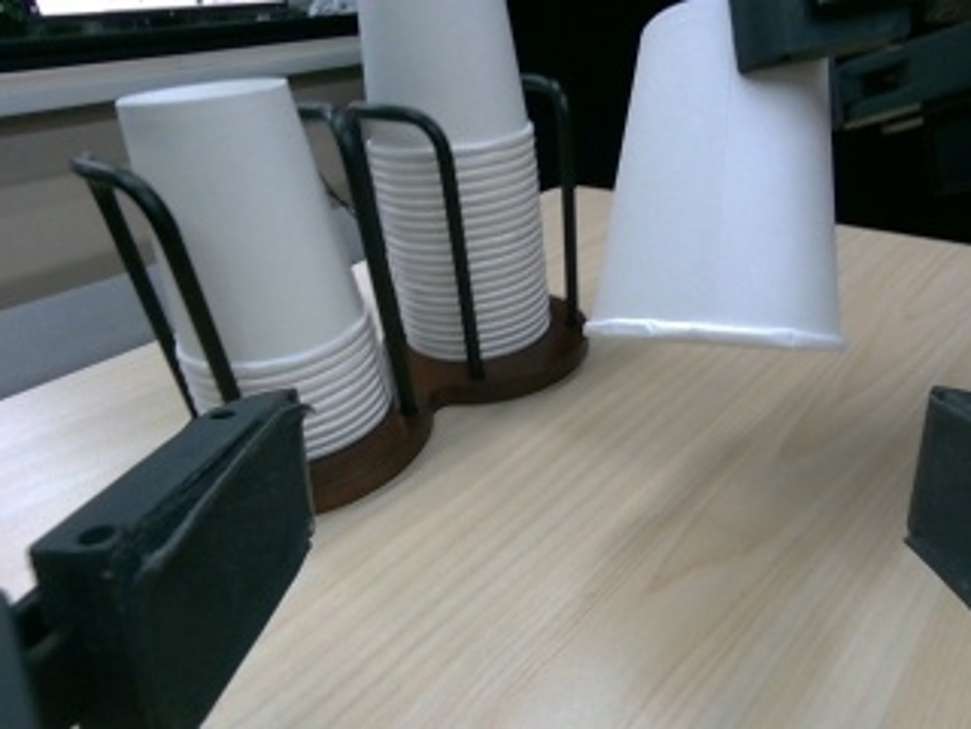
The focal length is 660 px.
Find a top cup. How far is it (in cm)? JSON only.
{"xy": [438, 59], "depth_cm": 25.5}
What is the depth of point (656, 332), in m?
0.168
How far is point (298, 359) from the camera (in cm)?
23.5
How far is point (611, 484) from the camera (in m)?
0.249
